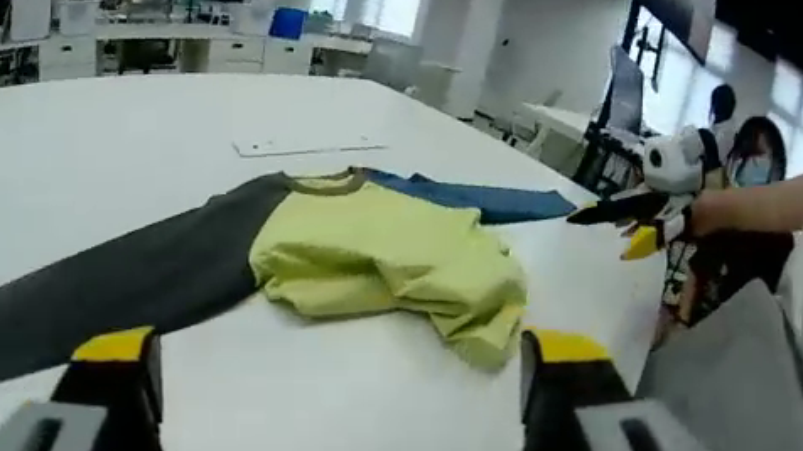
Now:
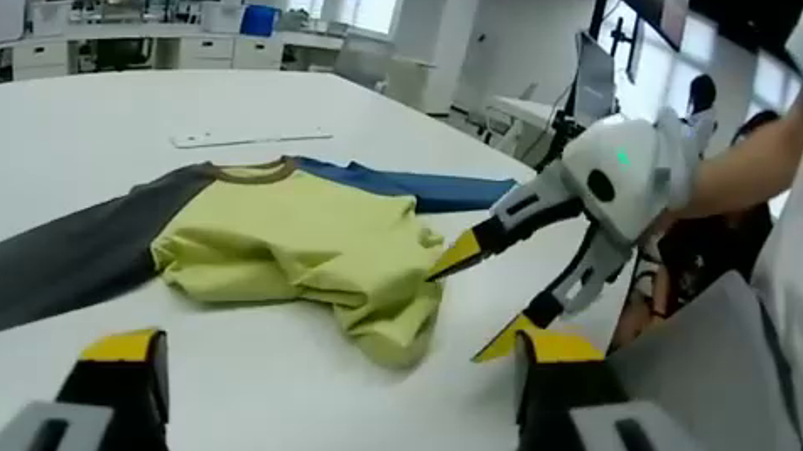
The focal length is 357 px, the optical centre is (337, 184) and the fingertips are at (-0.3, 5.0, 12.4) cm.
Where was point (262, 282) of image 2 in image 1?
[366, 295]
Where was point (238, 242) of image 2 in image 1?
[338, 256]
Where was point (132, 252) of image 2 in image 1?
[230, 268]
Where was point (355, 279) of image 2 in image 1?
[457, 289]
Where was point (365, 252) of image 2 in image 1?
[462, 263]
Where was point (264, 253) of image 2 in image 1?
[365, 266]
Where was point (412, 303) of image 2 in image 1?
[501, 309]
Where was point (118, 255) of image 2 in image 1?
[215, 272]
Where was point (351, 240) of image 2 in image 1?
[440, 252]
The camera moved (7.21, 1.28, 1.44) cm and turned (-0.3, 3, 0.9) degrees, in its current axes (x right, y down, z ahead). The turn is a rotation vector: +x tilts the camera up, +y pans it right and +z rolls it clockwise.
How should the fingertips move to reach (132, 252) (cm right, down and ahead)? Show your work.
Match in image 1: (230, 268)
Lens distortion: too large to triangulate
Depth ≈ 27.8 cm
Right of the camera ≈ -18.4 cm
Down from the camera ≈ 6.1 cm
Offset = (right, down, depth) - fingertips = (-18.4, 6.1, 27.8) - (-0.3, 5.0, 12.4) = (-18.1, 1.1, 15.4) cm
Between the fingers? no
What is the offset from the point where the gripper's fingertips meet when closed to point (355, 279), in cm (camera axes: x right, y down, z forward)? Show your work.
Match in image 1: (457, 289)
Lens distortion: too large to triangulate
Depth ≈ 25.9 cm
Right of the camera ≈ 1.3 cm
Down from the camera ≈ 7.1 cm
Offset = (right, down, depth) - fingertips = (1.3, 7.1, 25.9) - (-0.3, 5.0, 12.4) = (1.6, 2.1, 13.5) cm
Between the fingers? no
